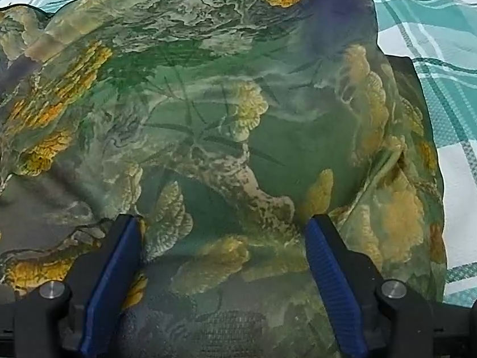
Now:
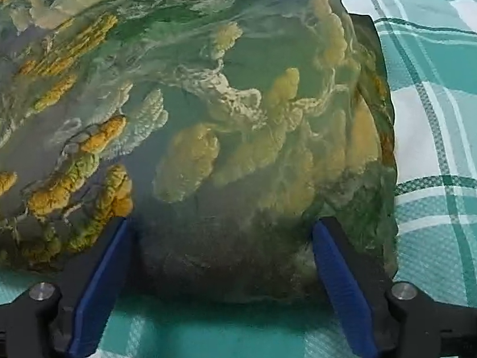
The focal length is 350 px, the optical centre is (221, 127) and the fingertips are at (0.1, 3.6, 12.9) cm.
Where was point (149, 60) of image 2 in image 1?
[155, 128]
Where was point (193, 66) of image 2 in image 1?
[211, 147]
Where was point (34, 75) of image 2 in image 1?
[22, 123]
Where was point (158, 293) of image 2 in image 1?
out of view
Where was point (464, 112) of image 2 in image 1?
out of view
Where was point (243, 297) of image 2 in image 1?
out of view
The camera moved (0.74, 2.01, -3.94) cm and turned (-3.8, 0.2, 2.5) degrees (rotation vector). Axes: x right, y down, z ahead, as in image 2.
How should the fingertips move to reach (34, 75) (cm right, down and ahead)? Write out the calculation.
Match in image 1: (22, 123)
Lens distortion: too large to triangulate
Depth ≈ 19.2 cm
Right of the camera ≈ -11.5 cm
Down from the camera ≈ -3.2 cm
From the fingertips = (right, down, depth) − fingertips = (-11.5, -3.2, 19.2) − (0.1, 3.6, 12.9) = (-11.6, -6.8, 6.3) cm
Would closing now pinch that exact spot? no
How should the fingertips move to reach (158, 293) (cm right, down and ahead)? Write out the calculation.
Match in image 1: out of view, so can't triangulate
Depth ≈ 12.5 cm
Right of the camera ≈ -2.5 cm
Down from the camera ≈ 6.5 cm
From the fingertips = (right, down, depth) − fingertips = (-2.5, 6.5, 12.5) − (0.1, 3.6, 12.9) = (-2.6, 2.9, -0.4) cm
Would closing now pinch that exact spot? no
